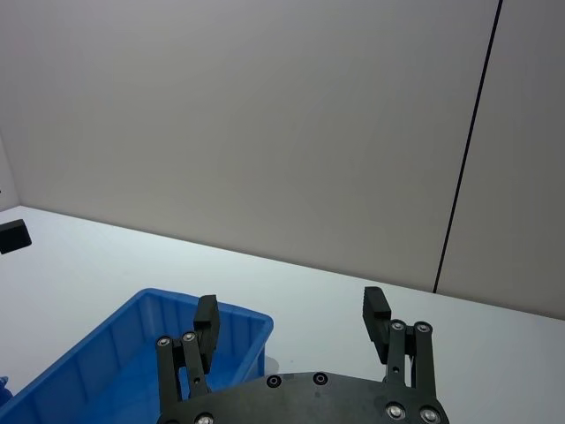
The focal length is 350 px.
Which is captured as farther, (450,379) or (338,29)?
(338,29)

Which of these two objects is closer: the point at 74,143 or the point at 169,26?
the point at 169,26

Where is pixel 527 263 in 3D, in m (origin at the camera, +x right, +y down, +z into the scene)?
(0.358, 0.074, 0.499)

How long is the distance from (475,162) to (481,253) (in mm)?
142

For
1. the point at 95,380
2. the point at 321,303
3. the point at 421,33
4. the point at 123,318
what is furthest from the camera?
the point at 321,303

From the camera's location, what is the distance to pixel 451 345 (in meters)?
0.46

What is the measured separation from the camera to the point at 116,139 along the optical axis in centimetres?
70.3

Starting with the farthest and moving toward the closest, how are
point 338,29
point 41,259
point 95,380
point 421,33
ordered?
1. point 41,259
2. point 338,29
3. point 421,33
4. point 95,380

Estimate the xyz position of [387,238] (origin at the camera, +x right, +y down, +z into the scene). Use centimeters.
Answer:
(17.4, 4.2, 56.8)

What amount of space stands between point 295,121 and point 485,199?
0.30 m

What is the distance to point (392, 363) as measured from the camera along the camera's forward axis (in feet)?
0.41

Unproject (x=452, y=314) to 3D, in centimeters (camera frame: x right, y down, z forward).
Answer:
(25.7, 15.3, 51.5)

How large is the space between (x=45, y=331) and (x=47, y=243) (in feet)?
0.95

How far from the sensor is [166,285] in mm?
574

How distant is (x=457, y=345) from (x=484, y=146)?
269 millimetres

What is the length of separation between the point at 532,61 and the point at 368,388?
47.7cm

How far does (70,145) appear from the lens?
75.4 cm

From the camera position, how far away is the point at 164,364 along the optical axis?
0.13 m

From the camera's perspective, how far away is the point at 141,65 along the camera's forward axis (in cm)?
61.8

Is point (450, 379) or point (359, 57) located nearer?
point (450, 379)

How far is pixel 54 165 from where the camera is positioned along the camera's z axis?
801 millimetres

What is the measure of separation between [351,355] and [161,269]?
0.36m

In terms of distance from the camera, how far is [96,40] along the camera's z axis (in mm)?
624
